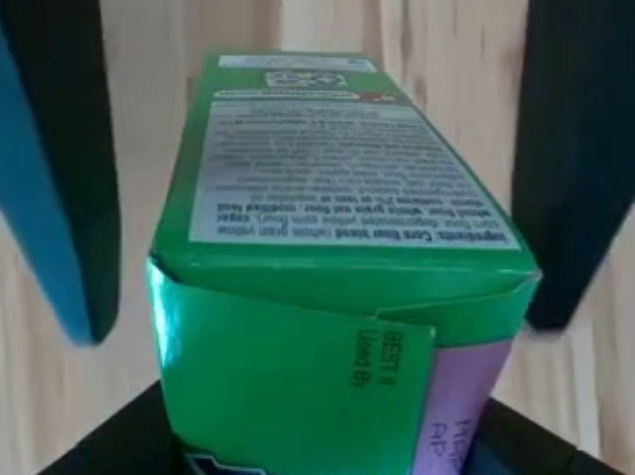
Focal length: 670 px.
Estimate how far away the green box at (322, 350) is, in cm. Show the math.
Physical span ≈ 3.7 cm
Edges: (159, 350), (508, 350)
Span in pixels = 508 - 159 = 349 px
Distance from the camera = focal length * physical span / span in pixels = 670 * 3.7 / 349 = 7.1 cm
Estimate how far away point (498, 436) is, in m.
0.08
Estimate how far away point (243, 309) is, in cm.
6.8
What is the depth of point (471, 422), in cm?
7.6
